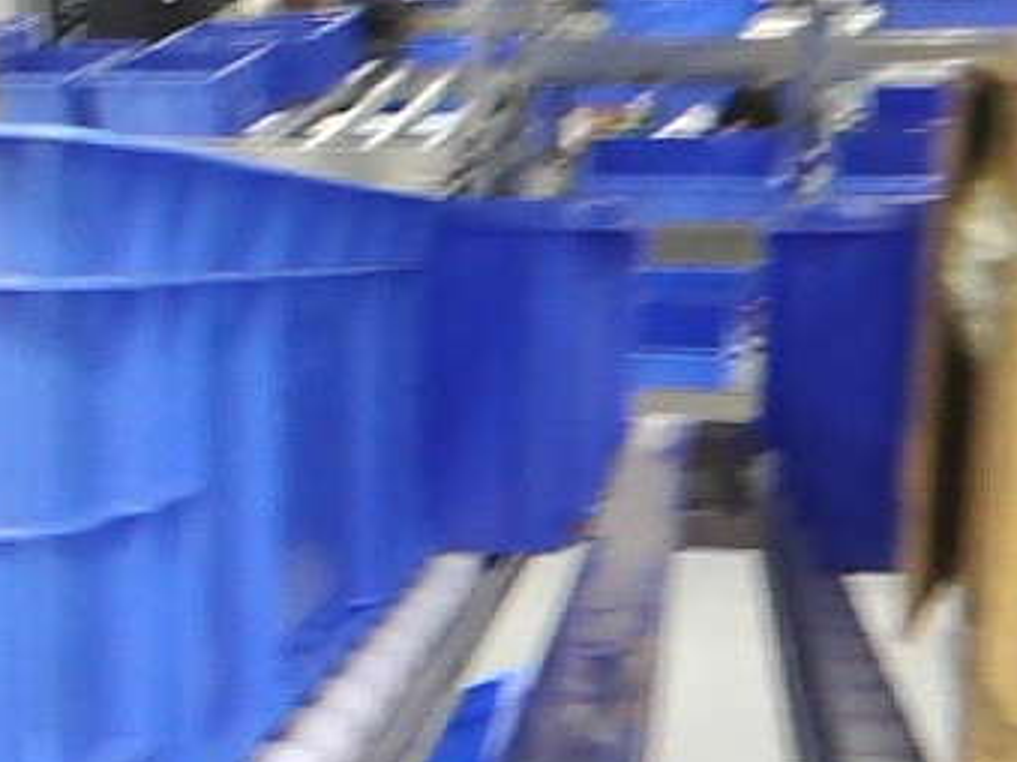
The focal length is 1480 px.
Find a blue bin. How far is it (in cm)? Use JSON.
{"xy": [850, 262], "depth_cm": 67.7}
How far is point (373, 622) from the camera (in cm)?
55.4
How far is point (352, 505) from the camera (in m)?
0.542
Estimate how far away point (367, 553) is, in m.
0.555
